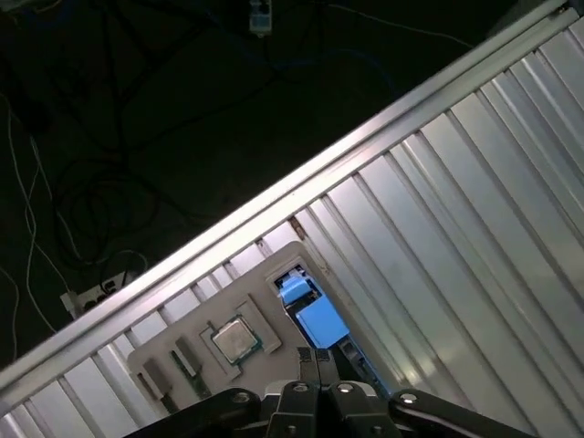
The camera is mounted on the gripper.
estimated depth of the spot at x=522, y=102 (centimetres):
38.1
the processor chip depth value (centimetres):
34.1
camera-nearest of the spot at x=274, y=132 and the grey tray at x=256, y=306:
grey tray at x=256, y=306
